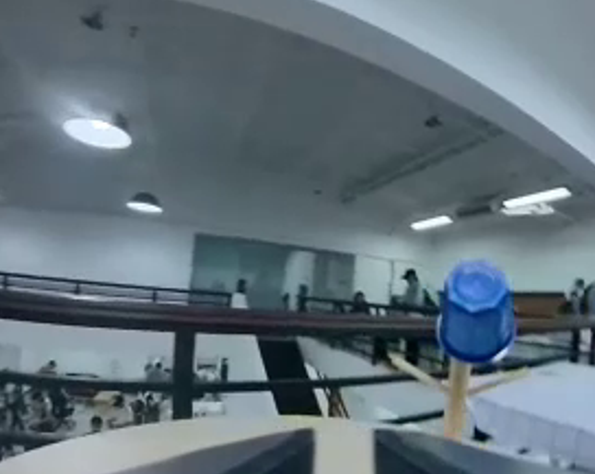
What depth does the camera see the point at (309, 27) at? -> About 50.2 in.
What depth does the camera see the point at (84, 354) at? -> About 209.1 in.
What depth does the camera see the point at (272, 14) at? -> About 48.3 in.
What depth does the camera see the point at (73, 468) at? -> About 16.6 in.
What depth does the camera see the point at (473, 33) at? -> About 57.9 in.
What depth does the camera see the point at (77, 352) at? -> About 207.8 in.
